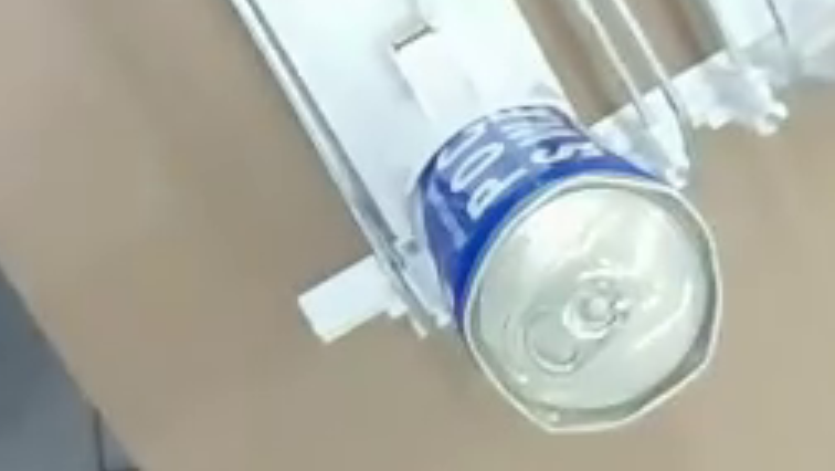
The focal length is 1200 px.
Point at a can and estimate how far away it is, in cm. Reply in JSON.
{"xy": [574, 260], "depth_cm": 22.1}
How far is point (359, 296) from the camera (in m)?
0.365
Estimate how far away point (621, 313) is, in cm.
22.4
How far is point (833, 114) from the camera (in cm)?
36.0
